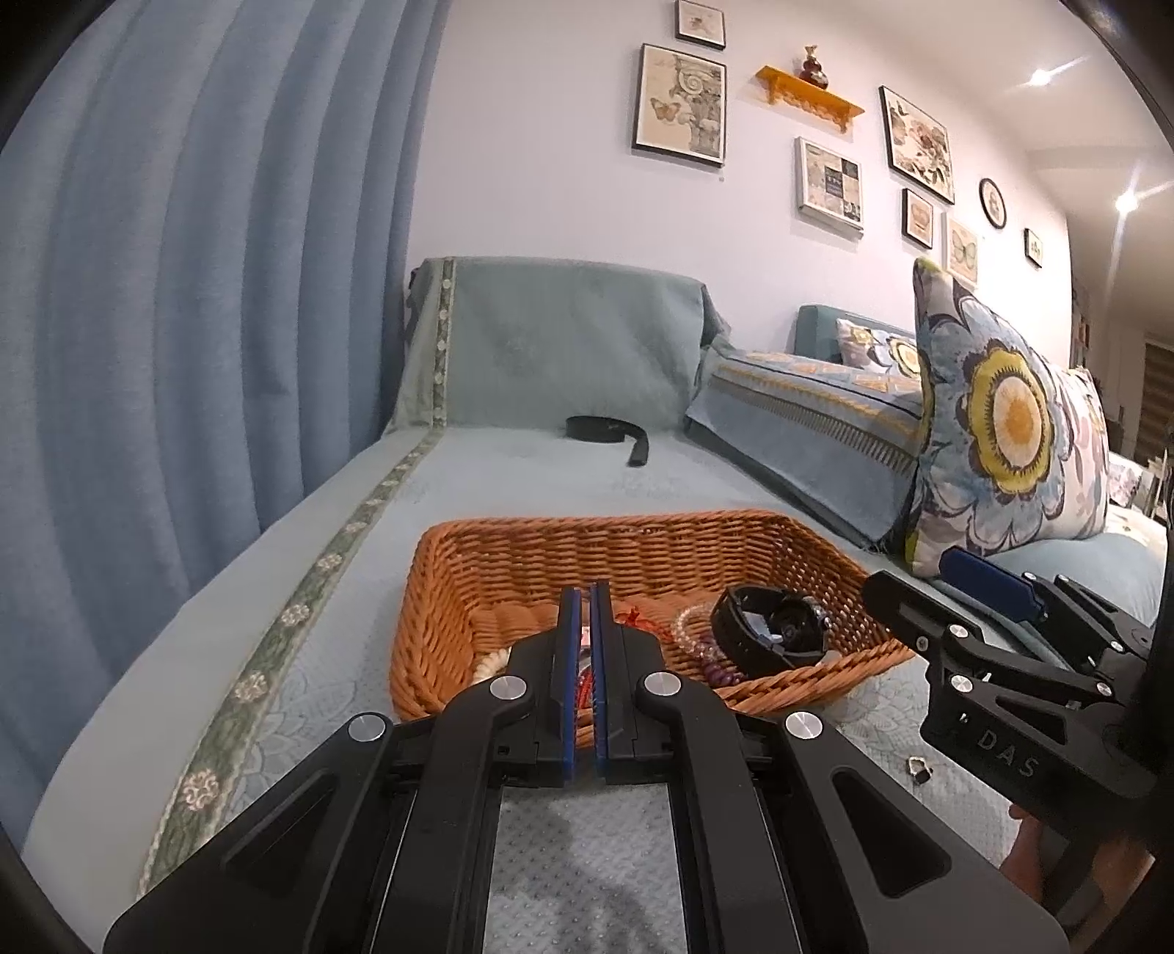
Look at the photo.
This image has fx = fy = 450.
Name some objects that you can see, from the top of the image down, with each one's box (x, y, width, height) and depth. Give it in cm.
framed picture: [796, 137, 67, 96]; 117.3 cm
framed picture: [902, 188, 33, 62]; 125.0 cm
floral cushion: [836, 318, 84, 61]; 110.9 cm
black strap: [566, 415, 83, 52]; 101.0 cm
brown wicker basket: [390, 510, 521, 209]; 30.7 cm
beaded bracelet: [671, 603, 75, 85]; 22.9 cm

